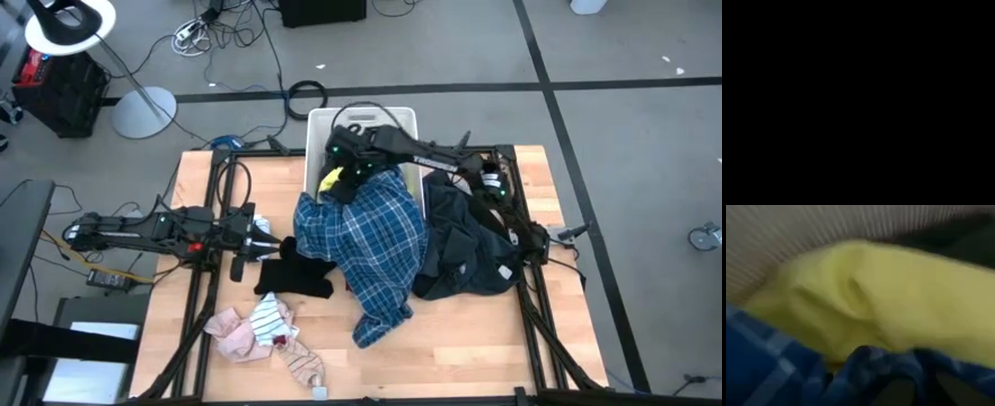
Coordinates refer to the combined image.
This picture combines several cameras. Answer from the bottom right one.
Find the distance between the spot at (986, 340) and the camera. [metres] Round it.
0.13m.
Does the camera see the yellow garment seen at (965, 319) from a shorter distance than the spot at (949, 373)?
No.
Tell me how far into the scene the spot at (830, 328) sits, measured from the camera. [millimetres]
145mm.
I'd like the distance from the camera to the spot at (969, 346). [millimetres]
127mm.
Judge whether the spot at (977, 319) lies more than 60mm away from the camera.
Yes.
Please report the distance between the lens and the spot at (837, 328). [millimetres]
145mm.
